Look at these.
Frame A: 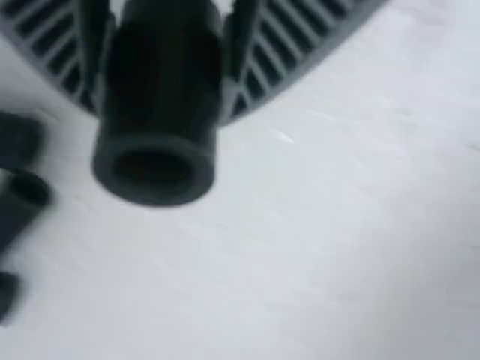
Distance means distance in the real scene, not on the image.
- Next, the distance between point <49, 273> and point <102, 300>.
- 4.1 cm
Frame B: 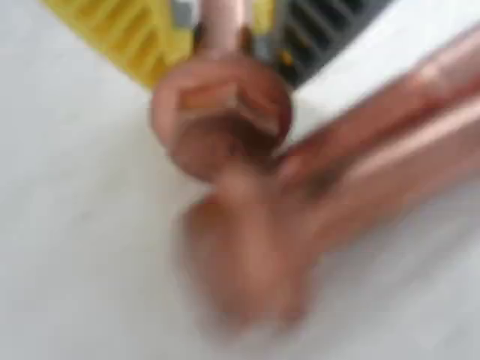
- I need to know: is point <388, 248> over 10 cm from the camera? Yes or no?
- yes
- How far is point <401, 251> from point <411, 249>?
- 0.4 cm
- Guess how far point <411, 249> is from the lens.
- 14.4 cm
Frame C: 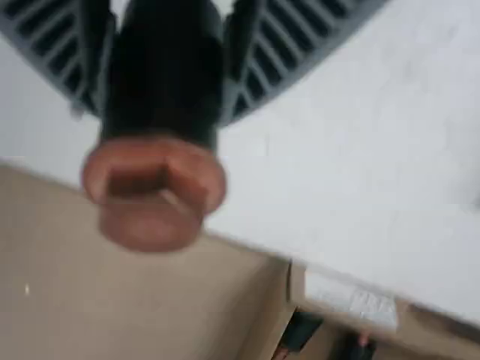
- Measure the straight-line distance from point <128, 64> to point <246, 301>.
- 26.6 cm
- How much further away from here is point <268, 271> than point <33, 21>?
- 24.4 cm
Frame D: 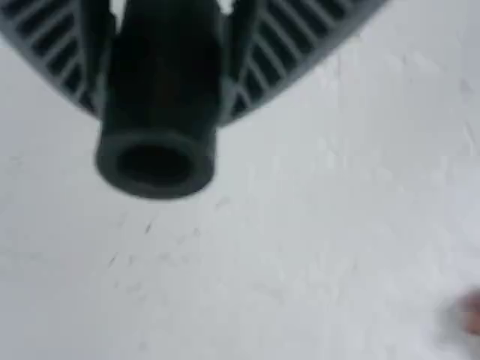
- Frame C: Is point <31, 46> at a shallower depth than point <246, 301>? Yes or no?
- yes
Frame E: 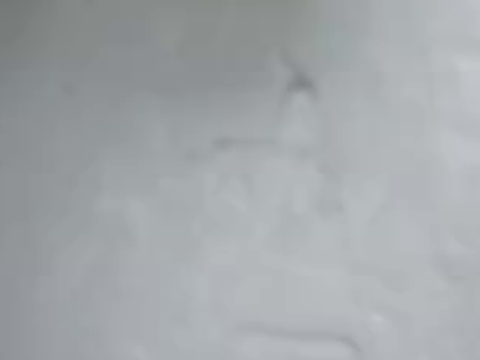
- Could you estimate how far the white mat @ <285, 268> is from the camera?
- 15.6 cm
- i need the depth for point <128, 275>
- 15.7 cm
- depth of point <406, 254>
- 15.6 cm
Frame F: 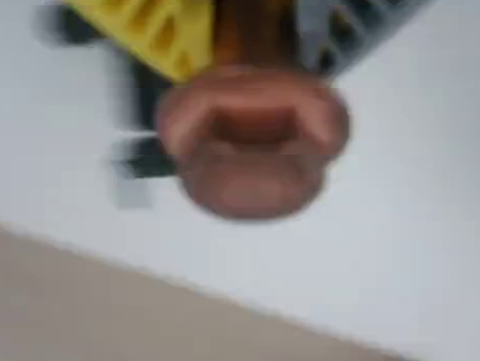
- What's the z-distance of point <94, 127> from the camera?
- 37.1 cm
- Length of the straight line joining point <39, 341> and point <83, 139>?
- 16.1 cm
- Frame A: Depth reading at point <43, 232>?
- 23.2 cm
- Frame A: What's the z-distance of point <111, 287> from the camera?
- 21.1 cm
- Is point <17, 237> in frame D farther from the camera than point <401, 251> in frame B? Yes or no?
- yes
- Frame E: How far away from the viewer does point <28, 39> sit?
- 16.4 cm
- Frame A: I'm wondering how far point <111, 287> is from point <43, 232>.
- 6.5 cm
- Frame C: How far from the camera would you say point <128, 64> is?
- 7.9 cm
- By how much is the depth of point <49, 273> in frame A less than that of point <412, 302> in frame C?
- 7.1 cm
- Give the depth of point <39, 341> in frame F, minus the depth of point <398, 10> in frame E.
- 10.1 cm
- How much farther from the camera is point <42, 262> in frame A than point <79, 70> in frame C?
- 14.1 cm
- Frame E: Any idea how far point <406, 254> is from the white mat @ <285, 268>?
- 2.6 cm
